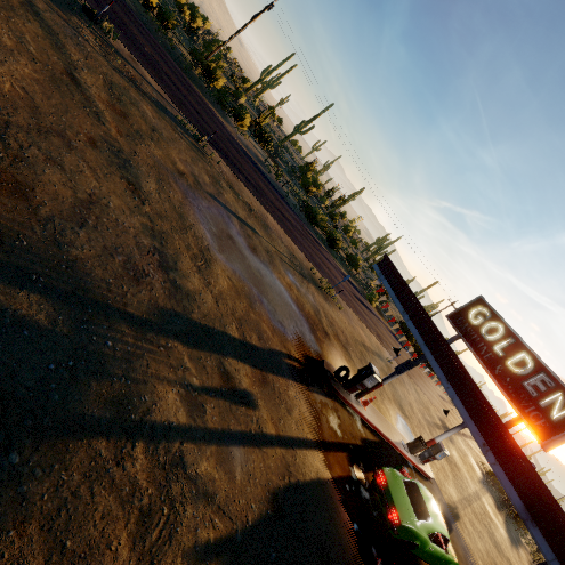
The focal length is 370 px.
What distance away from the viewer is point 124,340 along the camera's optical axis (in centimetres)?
700

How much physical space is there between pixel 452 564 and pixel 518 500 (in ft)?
23.0

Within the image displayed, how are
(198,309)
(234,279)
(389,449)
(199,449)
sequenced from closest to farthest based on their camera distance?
1. (199,449)
2. (198,309)
3. (234,279)
4. (389,449)

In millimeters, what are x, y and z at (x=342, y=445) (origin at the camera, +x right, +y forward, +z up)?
(2091, 12627, -5488)

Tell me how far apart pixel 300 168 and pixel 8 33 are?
160ft

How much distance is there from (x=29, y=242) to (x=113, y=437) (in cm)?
357

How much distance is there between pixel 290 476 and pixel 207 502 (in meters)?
2.99

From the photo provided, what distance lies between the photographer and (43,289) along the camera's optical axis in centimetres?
622

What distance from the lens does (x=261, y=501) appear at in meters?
7.68

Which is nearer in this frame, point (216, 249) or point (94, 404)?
point (94, 404)

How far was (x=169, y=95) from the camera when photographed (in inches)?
730

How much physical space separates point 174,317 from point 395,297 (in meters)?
8.22

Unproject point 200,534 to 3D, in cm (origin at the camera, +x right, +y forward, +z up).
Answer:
(-125, 606, -390)

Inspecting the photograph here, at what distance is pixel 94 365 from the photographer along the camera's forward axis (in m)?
6.17

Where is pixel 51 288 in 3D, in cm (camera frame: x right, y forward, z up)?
(-379, 637, -7)

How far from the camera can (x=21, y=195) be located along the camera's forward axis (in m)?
6.97

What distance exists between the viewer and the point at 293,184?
1709 inches

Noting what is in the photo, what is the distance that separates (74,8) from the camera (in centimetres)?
1413

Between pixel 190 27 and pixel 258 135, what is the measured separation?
15.5 m

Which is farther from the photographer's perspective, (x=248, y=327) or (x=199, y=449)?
(x=248, y=327)

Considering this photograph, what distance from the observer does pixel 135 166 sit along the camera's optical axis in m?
11.3

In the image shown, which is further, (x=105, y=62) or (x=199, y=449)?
(x=105, y=62)

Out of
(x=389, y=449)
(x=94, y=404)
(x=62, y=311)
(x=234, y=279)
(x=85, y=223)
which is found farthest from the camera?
(x=389, y=449)
